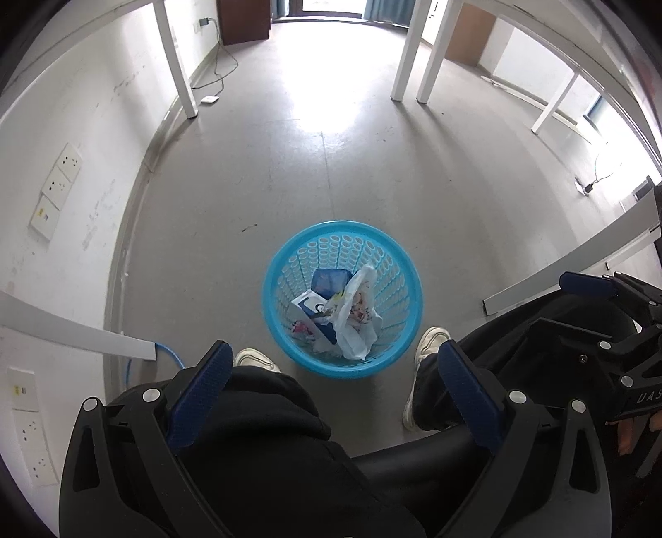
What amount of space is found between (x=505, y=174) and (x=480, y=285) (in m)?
0.65

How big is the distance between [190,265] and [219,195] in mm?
249

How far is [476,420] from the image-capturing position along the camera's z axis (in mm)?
68

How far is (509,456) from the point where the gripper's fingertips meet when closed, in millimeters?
102

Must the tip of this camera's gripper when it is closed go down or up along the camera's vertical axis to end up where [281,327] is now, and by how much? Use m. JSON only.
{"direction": "down", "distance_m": 0.049}

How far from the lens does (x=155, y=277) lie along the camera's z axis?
2.029ft

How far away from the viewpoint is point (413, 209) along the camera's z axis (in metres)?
0.77

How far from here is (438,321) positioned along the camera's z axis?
2.110ft

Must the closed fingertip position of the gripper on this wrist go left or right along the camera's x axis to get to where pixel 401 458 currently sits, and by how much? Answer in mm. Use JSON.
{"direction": "right", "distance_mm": 63}

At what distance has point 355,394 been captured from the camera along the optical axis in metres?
0.56

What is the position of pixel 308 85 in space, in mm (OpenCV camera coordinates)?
(-132, -945, 1023)

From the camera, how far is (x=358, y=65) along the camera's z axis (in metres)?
1.18

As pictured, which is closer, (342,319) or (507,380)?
(507,380)

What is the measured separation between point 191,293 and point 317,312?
1.266 ft

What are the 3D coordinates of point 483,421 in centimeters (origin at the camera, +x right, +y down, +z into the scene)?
(5.0, 5.0, 6.4)

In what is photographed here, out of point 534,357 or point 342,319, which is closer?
point 534,357

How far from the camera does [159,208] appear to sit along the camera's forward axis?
0.70 m

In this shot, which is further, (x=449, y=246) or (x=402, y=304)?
(x=449, y=246)

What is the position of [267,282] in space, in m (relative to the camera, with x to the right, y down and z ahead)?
(-0.106, 0.014, 0.394)

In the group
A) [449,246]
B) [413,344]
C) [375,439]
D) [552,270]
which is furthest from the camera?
[449,246]

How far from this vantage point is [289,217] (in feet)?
2.37

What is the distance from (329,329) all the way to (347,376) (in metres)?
0.11

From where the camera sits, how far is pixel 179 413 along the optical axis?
2.42 inches

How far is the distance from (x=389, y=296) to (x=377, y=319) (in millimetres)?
54

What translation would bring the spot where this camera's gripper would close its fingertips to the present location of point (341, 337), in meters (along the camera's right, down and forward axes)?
(0.013, 0.070, 0.277)

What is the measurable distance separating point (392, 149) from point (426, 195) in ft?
0.78

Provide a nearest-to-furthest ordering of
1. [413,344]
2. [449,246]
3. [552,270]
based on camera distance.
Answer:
[552,270], [413,344], [449,246]
